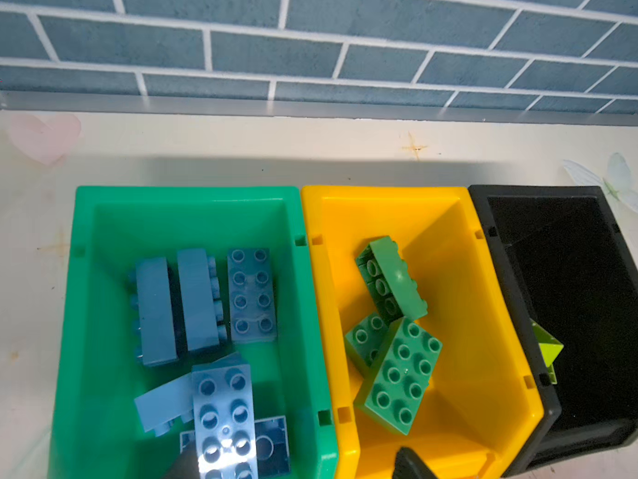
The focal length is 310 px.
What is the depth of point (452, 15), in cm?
27.8
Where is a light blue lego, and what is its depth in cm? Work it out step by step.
Location: (197, 267)
Edges: (195, 248), (207, 348)
Apparent size = √((207 − 195)² + (348 − 248)²) = 101 px
True size ≈ 6.3 cm
Distance from the camera = focal length × true size / apparent size = 310 × 6.3 / 101 = 19.3 cm
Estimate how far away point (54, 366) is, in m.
0.206
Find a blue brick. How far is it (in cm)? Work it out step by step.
Location: (252, 296)
Edges: (249, 248), (254, 341)
Apparent size = √((254 − 249)² + (341 − 248)²) = 93 px
True size ≈ 6.3 cm
Distance from the camera = focal length × true size / apparent size = 310 × 6.3 / 93 = 21.0 cm
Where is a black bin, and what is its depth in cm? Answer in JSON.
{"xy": [571, 283], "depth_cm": 25.7}
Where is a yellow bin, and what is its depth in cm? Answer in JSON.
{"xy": [479, 415], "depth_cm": 20.6}
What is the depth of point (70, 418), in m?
0.132
